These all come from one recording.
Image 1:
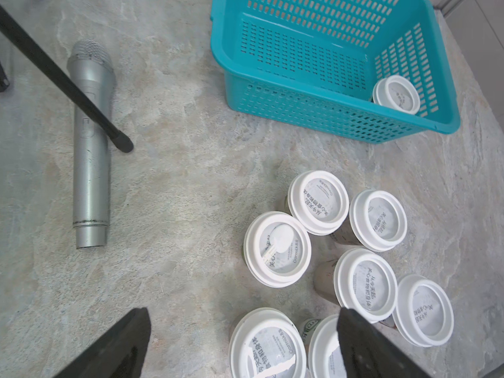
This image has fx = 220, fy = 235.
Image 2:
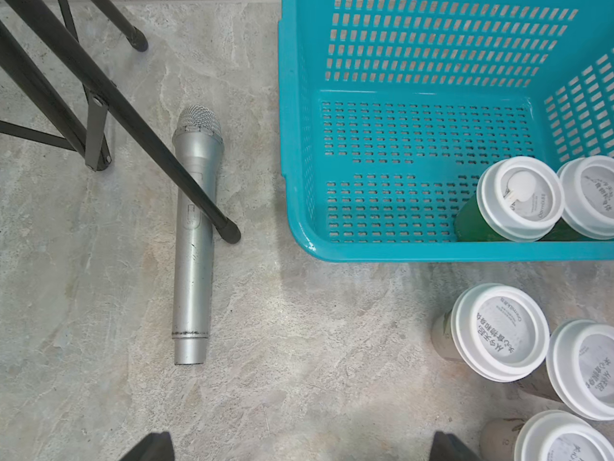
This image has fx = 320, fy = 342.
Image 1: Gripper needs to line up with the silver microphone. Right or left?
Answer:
Left
